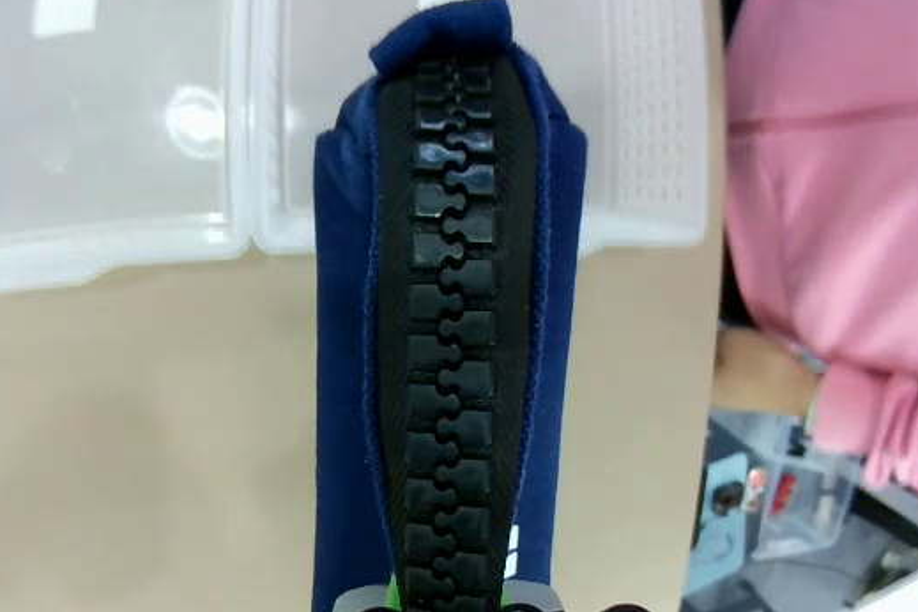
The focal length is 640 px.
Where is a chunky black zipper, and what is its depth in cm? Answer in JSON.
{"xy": [457, 168], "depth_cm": 8.6}
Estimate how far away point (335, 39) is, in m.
0.300
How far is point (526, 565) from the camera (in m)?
0.140
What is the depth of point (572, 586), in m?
0.421
